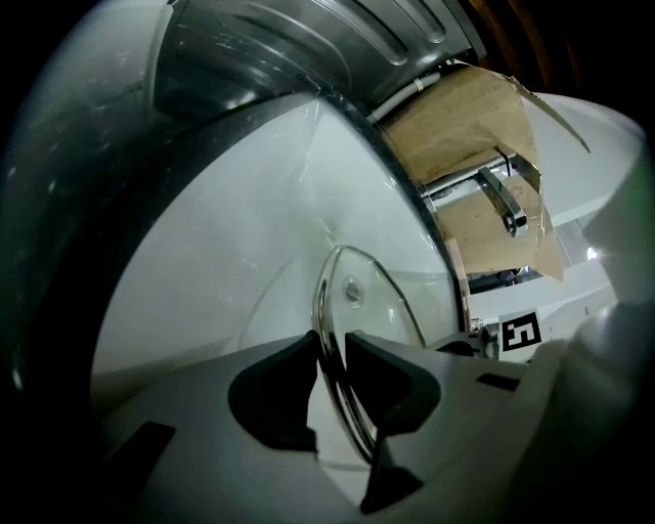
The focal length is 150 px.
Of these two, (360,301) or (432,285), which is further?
(432,285)

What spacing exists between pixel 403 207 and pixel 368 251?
0.107 meters

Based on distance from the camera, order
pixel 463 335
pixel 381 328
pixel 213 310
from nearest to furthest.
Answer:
pixel 213 310
pixel 463 335
pixel 381 328

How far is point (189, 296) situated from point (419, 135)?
42.0cm

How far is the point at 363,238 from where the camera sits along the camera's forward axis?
0.265m

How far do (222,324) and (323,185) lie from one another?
203 mm

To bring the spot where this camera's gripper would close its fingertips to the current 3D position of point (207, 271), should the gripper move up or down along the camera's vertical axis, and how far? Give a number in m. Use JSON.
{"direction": "up", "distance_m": 0.042}

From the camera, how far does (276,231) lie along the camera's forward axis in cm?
17.9

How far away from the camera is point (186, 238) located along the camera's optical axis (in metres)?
0.111

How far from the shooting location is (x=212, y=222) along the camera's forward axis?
12.6cm

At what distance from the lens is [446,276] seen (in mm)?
325

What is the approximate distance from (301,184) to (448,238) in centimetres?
36.5

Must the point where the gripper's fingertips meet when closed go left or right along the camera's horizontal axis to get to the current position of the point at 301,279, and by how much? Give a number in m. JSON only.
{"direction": "left", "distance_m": 0.044}

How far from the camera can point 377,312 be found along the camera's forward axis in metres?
0.298

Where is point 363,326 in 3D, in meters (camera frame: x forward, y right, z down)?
(0.263, 0.065, 0.121)

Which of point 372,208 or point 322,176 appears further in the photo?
point 372,208

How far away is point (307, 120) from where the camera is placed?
0.123m

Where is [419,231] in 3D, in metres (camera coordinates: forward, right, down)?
(0.238, 0.155, -0.049)

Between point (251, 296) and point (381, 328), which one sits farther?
point (381, 328)

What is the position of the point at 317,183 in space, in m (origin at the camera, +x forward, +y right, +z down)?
(0.189, -0.013, -0.101)

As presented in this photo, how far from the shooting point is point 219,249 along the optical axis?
13.6 cm

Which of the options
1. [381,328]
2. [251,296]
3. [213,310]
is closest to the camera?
[213,310]

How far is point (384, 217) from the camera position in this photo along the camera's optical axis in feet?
0.738

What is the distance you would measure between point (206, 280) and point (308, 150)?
0.177m

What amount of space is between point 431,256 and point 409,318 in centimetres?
15.3

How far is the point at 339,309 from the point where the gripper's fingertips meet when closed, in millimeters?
134

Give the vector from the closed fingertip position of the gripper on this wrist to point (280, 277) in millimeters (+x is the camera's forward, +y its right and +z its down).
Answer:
(76, -67, -32)
